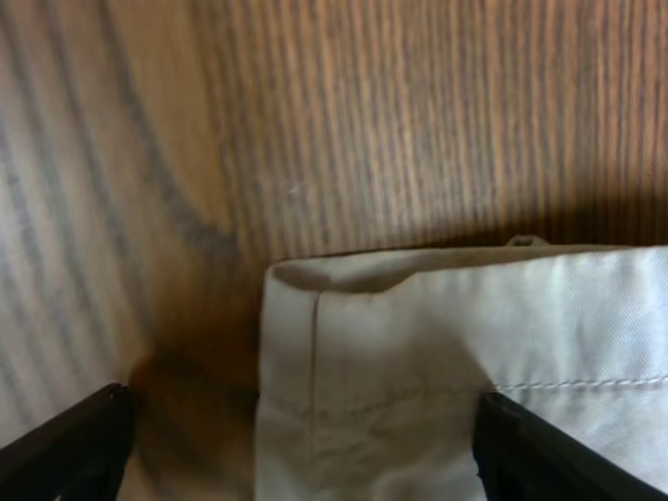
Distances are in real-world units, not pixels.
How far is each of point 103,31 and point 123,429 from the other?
7.8 cm

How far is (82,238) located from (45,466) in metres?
0.043

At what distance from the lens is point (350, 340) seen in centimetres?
9.1

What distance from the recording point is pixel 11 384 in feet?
0.294

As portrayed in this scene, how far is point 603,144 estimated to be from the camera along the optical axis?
0.116 m

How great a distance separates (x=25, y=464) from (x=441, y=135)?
0.097 metres

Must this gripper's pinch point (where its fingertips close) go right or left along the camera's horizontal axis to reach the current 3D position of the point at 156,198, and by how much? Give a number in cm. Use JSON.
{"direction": "left", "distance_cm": 3.0}

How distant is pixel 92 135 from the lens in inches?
3.36

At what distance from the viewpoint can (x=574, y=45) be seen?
0.357ft

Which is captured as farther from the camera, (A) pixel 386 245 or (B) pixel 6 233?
(A) pixel 386 245

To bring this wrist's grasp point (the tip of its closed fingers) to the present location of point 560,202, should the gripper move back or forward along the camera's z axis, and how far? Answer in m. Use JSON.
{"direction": "forward", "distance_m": 0.020}

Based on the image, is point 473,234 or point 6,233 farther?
point 473,234

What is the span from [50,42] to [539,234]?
0.115 m

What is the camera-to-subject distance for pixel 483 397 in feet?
0.311

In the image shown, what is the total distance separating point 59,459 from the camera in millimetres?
66

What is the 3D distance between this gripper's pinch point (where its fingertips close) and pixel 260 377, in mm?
12

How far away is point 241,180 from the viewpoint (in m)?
0.094

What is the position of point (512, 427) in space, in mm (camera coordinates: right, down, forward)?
(32, 31, 81)

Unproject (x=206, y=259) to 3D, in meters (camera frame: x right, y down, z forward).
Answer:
(-0.027, 0.002, 0.095)

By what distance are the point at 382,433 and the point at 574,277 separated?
1.91 inches

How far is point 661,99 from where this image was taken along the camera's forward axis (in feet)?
0.387

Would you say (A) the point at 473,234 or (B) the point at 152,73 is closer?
(B) the point at 152,73

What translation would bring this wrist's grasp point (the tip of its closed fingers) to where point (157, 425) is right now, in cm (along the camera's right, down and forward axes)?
(-3.3, 0.5, 0.4)

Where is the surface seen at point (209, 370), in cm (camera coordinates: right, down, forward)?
(-2.8, 2.7, 10.0)

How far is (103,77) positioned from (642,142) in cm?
12.8
